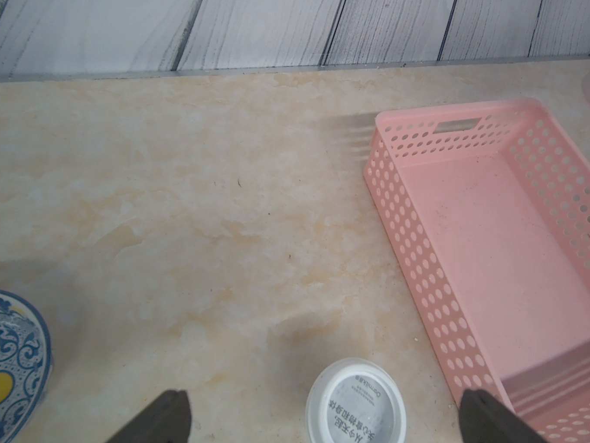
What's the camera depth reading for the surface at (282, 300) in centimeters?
around 29.6 cm

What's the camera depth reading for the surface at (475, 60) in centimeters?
around 55.4 cm

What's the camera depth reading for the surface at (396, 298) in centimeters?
around 30.8 cm

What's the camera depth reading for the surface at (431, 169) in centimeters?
around 39.4 cm

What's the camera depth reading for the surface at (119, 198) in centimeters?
around 32.7 cm

